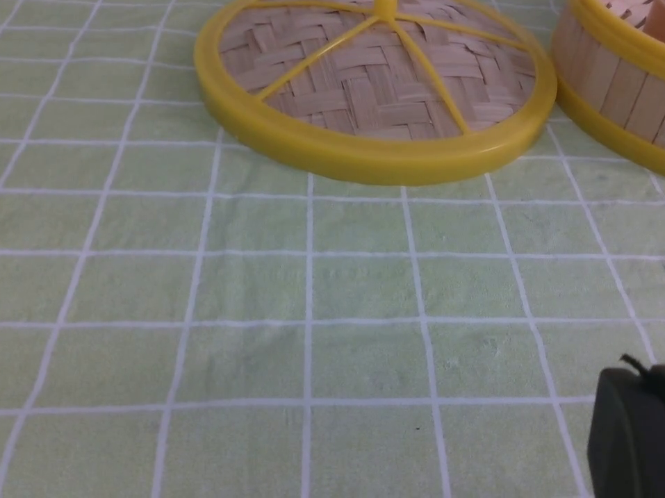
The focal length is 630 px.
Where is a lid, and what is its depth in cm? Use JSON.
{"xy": [374, 89], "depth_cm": 31.8}
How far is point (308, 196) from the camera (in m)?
0.297
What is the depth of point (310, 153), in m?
0.301
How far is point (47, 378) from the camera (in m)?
0.221
